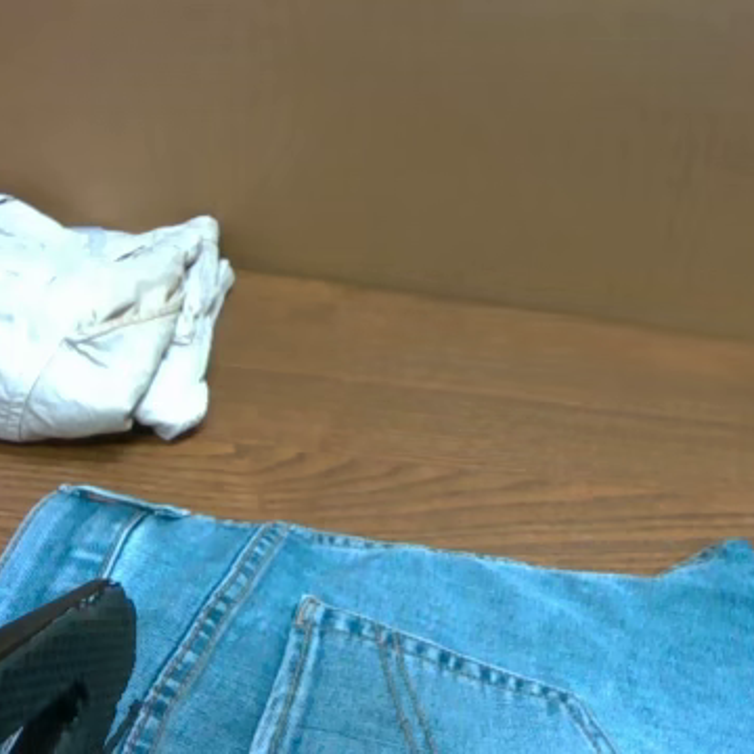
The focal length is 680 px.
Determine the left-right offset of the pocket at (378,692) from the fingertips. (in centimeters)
left by 3.2 centimeters
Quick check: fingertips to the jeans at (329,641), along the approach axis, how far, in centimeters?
approximately 12.6 centimeters
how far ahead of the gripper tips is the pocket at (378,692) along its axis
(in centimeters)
approximately 10.6 centimeters
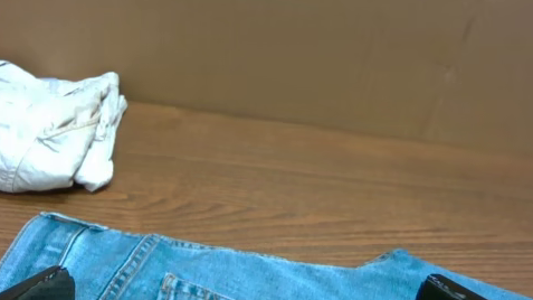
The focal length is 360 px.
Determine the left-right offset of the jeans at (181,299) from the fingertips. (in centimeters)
left by 5.1 centimeters
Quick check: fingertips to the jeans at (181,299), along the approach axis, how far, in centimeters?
approximately 12.7 centimeters
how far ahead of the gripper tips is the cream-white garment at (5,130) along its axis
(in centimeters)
approximately 26.7 centimeters
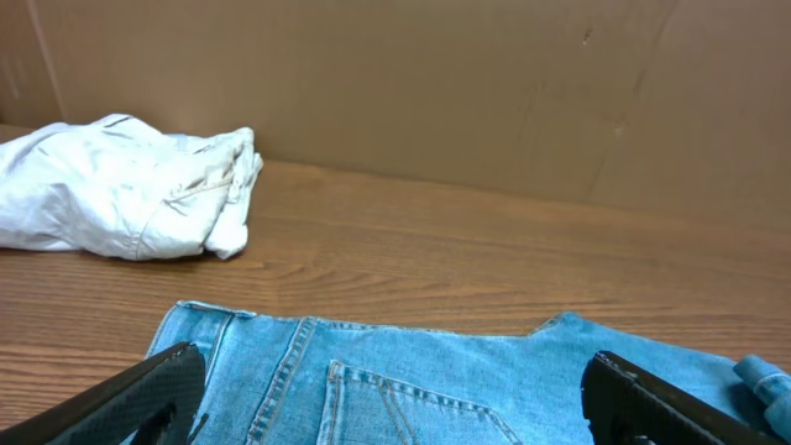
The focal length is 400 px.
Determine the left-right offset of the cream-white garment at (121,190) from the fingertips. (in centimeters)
left by 25.0 centimeters
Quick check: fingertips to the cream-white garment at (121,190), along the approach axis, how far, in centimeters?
approximately 26.6 centimeters
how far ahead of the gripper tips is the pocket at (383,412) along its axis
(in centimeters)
approximately 11.6 centimeters
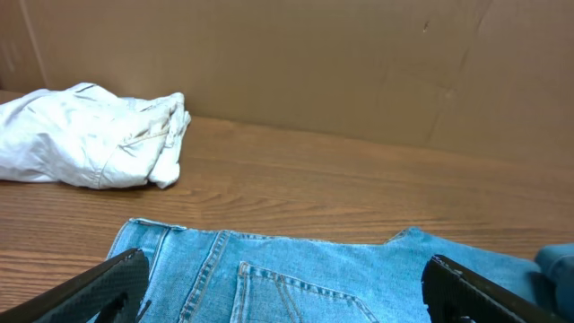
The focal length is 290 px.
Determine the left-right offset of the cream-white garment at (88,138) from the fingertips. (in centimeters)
left by 25.1 centimeters
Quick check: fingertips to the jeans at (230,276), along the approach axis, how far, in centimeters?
approximately 12.4 centimeters
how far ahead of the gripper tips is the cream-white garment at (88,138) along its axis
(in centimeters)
approximately 26.6 centimeters
